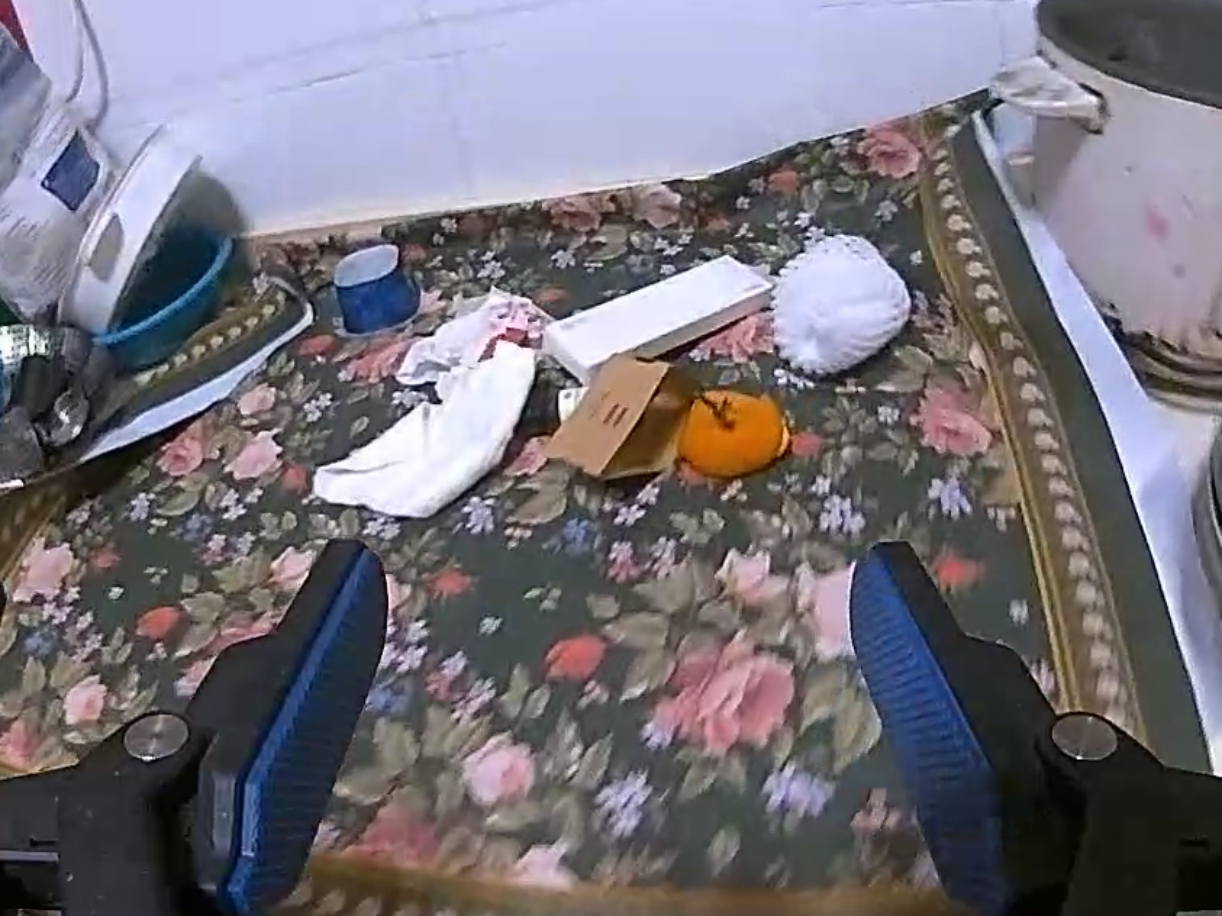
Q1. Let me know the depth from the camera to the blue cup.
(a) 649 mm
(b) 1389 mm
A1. a

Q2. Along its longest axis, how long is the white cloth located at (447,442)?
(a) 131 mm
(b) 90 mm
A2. a

